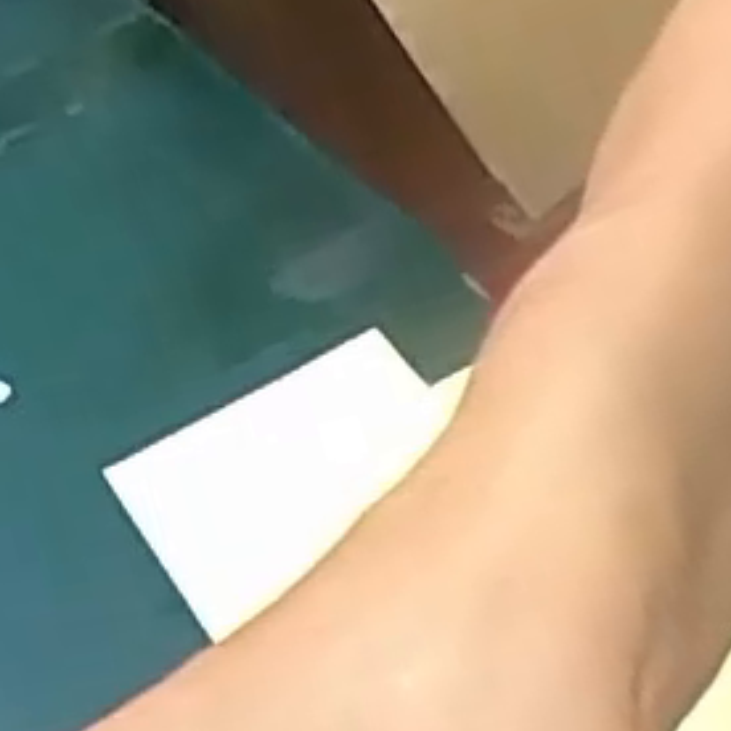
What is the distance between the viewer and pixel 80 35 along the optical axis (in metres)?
0.510

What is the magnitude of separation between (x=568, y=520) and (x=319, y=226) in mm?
271

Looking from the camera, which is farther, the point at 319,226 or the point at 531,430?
the point at 319,226

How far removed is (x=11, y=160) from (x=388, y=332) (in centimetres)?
12.9

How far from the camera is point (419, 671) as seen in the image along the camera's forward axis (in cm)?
17.4

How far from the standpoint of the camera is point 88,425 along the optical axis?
421mm

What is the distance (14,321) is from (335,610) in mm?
273

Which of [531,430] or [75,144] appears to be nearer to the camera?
[531,430]

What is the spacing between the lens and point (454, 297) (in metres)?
0.437

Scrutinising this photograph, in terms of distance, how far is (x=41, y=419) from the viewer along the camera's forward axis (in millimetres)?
422

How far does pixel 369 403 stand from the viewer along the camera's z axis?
1.382ft

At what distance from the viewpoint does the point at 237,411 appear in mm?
423

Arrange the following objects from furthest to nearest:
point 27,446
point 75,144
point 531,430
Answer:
point 75,144, point 27,446, point 531,430

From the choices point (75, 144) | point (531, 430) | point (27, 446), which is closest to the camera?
point (531, 430)

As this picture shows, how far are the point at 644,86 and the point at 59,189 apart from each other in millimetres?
210

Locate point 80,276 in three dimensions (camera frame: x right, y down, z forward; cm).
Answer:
(-7.7, -2.4, 45.1)

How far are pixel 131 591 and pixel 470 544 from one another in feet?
0.724

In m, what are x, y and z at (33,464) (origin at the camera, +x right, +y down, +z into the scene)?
(-0.082, 0.024, 0.414)

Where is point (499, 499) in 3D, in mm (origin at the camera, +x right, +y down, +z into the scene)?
(15, 15, 194)

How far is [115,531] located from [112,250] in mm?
89

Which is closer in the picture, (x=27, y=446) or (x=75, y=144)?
(x=27, y=446)

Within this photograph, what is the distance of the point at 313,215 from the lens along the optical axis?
0.458 metres

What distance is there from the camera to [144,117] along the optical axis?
19.13 inches
